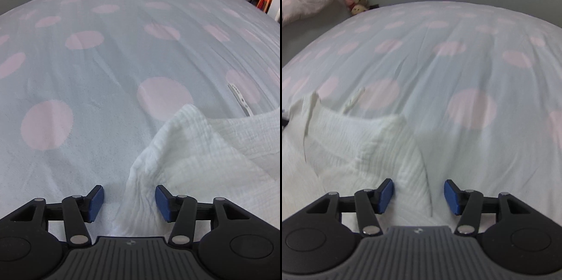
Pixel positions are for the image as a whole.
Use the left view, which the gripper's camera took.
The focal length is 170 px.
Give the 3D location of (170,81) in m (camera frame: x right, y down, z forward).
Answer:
(0.041, -0.079, 0.223)

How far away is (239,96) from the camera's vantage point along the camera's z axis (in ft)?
0.733

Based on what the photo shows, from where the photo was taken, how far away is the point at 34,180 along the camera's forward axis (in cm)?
14.7

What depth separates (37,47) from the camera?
26.1cm

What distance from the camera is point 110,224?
13.2 cm

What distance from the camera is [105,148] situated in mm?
169

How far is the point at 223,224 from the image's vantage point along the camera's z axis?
0.215ft

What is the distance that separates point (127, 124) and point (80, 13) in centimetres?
38.4

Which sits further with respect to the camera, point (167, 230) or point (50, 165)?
point (50, 165)

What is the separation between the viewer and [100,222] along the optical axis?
0.133m

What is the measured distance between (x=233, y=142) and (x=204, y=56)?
16.7 cm

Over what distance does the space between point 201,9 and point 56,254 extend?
633 millimetres

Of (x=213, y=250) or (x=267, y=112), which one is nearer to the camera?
(x=213, y=250)

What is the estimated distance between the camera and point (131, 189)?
0.481 ft

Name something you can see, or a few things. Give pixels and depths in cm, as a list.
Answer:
- white crinkled garment [221,155]: 16.9 cm
- white care label [239,98]: 22.1 cm
- pink-dotted sheet [49,123]: 17.8 cm

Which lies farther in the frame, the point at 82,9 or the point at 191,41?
the point at 82,9

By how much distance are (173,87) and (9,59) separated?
317 millimetres

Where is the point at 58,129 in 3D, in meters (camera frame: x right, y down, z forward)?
(-0.088, -0.012, 0.175)
